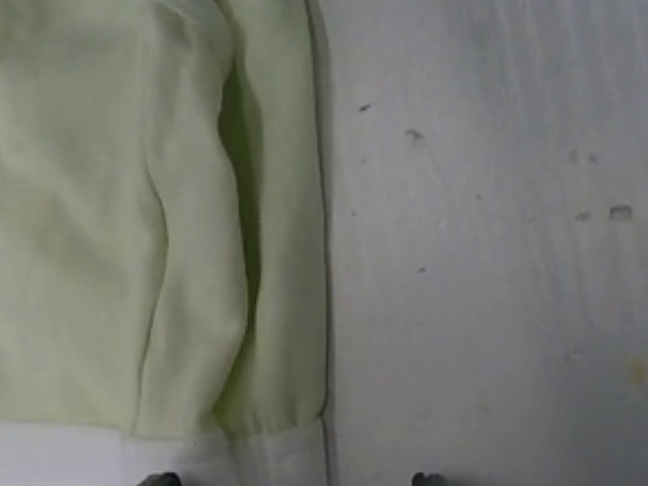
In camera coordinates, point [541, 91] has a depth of 137 millimetres.
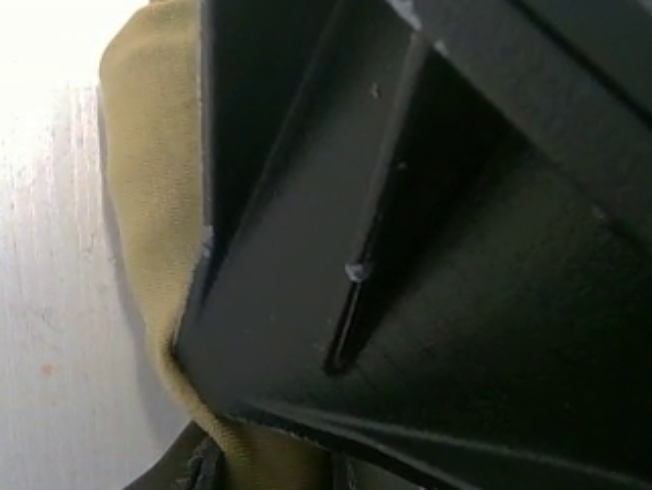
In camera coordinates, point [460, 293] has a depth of 72 millimetres.
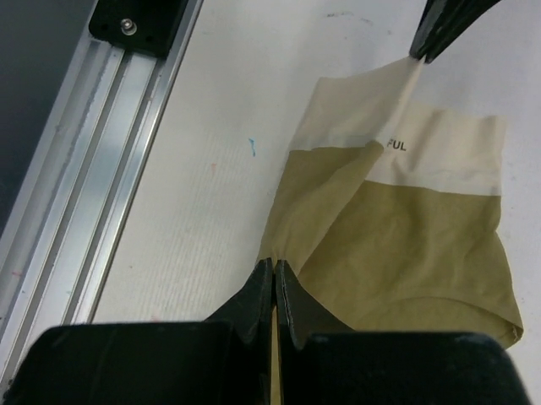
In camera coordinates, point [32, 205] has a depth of 265 millimetres.
